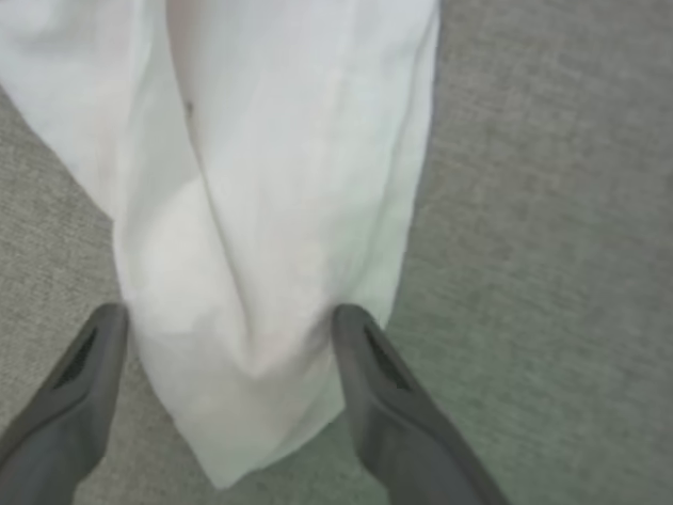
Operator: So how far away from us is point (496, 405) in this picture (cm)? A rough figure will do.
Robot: 11 cm
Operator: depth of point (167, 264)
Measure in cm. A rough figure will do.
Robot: 10 cm
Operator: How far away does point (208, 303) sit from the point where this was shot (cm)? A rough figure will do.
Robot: 10 cm
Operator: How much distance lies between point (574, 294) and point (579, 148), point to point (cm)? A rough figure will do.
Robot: 3 cm
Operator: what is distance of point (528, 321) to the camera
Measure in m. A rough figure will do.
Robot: 0.12 m
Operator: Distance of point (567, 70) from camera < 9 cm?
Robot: no
